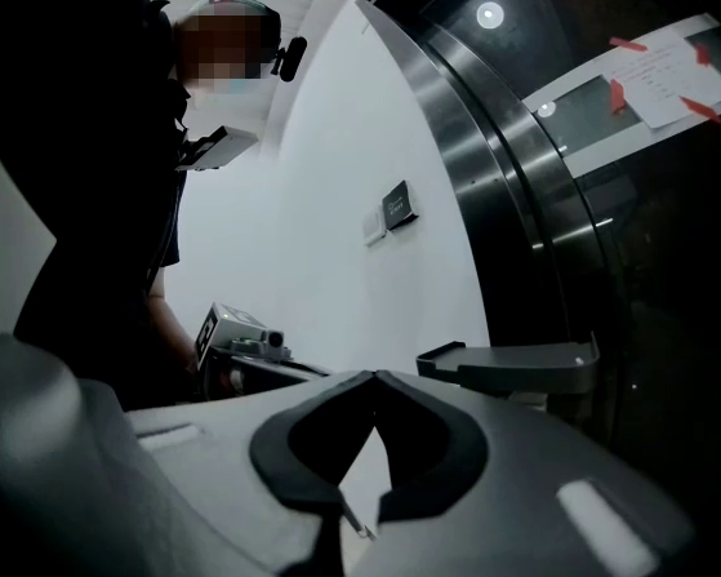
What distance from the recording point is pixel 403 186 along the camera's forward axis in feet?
1.239

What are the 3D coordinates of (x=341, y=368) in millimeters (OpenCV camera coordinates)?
(-68, 274, 647)

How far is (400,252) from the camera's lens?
0.413 m

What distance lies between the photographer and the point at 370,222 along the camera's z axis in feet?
1.574

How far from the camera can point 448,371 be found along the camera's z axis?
0.165m

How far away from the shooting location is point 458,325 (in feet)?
0.985

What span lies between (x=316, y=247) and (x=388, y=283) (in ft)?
1.519

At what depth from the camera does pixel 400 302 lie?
0.417m

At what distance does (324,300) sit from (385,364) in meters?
0.369

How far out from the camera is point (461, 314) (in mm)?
295

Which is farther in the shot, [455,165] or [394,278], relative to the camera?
[394,278]

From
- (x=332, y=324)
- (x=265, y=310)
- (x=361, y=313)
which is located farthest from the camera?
(x=265, y=310)

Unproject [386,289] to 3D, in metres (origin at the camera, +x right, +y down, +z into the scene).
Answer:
(0.060, 0.003, 0.454)

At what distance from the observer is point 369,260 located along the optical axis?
507 mm

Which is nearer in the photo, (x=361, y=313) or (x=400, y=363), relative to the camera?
(x=400, y=363)

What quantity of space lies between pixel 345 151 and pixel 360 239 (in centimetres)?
37.7

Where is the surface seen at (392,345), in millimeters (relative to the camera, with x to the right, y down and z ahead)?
(73, 132, 439)

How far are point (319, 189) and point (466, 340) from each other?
822 mm

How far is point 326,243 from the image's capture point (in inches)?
28.26

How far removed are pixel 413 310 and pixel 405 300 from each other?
2.9 cm

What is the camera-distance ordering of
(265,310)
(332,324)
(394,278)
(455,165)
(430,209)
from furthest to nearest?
(265,310) → (332,324) → (394,278) → (430,209) → (455,165)

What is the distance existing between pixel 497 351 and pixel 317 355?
0.742 meters

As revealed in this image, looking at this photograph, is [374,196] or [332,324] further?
[332,324]
